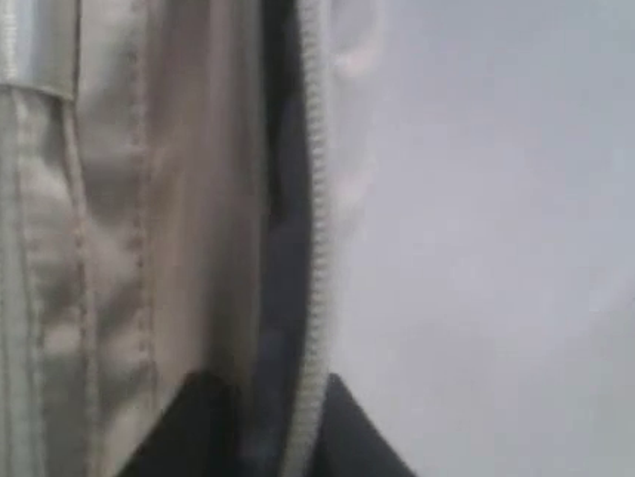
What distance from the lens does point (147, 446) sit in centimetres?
9.0

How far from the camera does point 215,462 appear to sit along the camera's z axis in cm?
9.4

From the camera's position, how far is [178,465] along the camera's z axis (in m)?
0.086

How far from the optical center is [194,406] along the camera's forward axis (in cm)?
10.1

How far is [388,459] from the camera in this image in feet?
0.299

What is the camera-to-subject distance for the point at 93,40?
4.34 inches

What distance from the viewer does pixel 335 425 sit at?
9.7 cm

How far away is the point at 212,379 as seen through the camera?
4.40 inches

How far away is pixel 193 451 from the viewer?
8.9 cm
